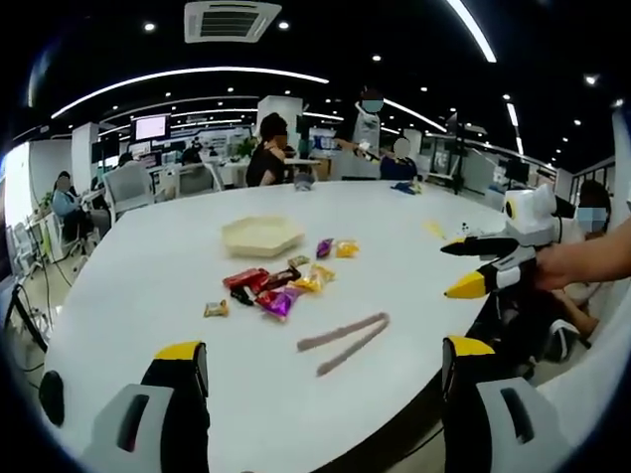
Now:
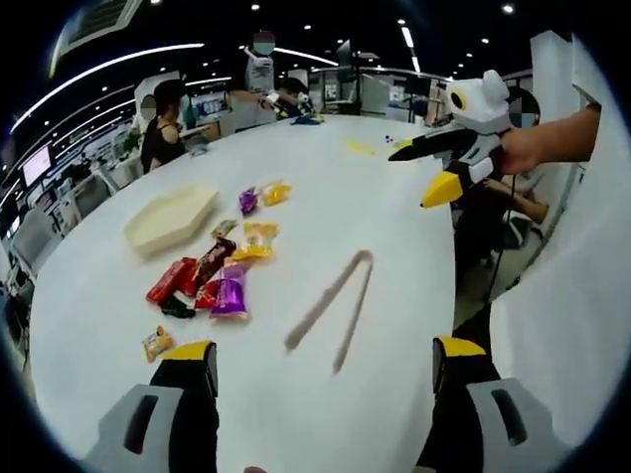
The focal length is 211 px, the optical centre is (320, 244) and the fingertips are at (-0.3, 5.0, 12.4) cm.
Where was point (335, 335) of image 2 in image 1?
[331, 355]
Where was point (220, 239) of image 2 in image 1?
[291, 267]
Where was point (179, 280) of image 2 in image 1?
[251, 280]
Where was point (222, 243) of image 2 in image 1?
[292, 271]
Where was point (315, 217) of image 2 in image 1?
[366, 277]
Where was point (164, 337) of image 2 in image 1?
[225, 307]
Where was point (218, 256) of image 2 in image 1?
[285, 278]
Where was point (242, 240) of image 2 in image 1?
[306, 275]
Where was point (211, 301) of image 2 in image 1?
[267, 302]
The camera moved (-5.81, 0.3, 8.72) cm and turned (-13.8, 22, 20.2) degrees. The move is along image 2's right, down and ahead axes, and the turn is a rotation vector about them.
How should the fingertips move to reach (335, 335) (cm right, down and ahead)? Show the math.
Same point in image 1: (331, 355)
Lens distortion: too large to triangulate
Depth by eye ≈ 17.8 cm
Right of the camera ≈ 1.3 cm
Down from the camera ≈ 8.2 cm
Offset = (right, down, depth) - fingertips = (1.3, 8.2, 17.8) - (-0.3, 5.0, 12.4) = (1.6, 3.2, 5.4) cm
Would the fingertips close on that exact spot? no
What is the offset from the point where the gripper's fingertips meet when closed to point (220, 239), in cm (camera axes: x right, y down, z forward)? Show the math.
Same point in image 1: (291, 267)
Lens distortion: too large to triangulate
Depth by eye ≈ 26.8 cm
Right of the camera ≈ -13.9 cm
Down from the camera ≈ -0.6 cm
Offset = (right, down, depth) - fingertips = (-13.9, -0.6, 26.8) - (-0.3, 5.0, 12.4) = (-13.6, -5.6, 14.4) cm
Would the fingertips close on that exact spot? no
